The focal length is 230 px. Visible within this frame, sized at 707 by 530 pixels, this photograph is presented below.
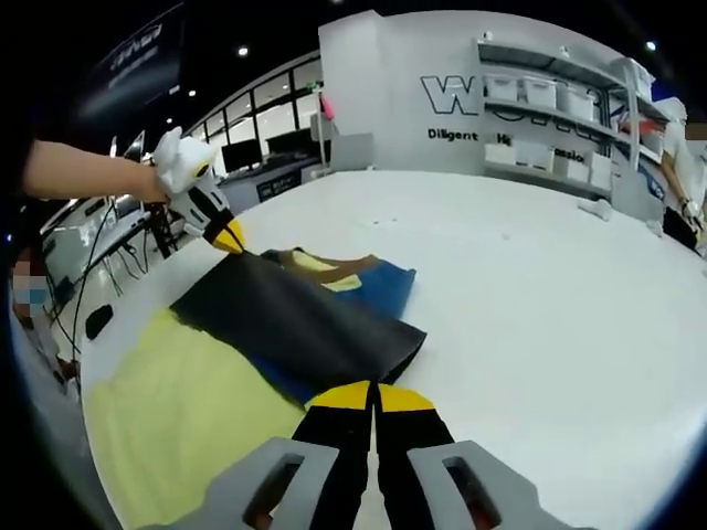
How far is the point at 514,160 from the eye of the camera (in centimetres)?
146.0

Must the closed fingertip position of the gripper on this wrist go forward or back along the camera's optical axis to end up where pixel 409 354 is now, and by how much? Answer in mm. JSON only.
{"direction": "forward", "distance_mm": 32}

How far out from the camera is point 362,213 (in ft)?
1.555

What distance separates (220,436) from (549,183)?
2710 millimetres

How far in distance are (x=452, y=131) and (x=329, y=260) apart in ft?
7.920

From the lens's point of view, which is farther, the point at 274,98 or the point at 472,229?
the point at 274,98

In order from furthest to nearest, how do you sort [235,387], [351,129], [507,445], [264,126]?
[264,126]
[351,129]
[235,387]
[507,445]

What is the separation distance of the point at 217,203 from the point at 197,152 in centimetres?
9.2

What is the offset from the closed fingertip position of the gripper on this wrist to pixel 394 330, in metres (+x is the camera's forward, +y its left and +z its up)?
(0.048, -0.011, 0.013)

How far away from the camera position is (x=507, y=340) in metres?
0.171

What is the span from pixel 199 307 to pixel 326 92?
2.779 metres

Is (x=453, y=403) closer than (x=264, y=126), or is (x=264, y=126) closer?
(x=453, y=403)

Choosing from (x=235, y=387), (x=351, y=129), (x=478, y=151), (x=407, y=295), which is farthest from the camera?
(x=351, y=129)

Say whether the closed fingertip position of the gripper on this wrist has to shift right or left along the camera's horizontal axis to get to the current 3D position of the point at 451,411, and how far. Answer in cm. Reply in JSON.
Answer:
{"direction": "right", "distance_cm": 4.6}

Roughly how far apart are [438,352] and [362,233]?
0.258 m

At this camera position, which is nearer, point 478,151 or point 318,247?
point 318,247

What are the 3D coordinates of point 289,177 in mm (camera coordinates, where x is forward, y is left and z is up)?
(2098, 761, 988)

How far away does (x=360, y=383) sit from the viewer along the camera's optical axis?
0.329ft

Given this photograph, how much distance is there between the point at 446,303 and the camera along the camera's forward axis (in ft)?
0.732

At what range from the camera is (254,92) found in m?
2.925

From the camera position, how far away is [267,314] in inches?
8.07

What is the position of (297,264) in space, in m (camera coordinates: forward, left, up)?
(0.300, 0.091, 0.015)

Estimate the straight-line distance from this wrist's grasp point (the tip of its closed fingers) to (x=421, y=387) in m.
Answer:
0.044

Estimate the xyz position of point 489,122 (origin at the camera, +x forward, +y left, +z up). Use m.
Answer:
(1.730, -1.250, 1.557)

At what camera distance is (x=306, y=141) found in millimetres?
2601

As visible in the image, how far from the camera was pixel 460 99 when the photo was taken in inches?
68.61

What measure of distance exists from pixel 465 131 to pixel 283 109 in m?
2.913
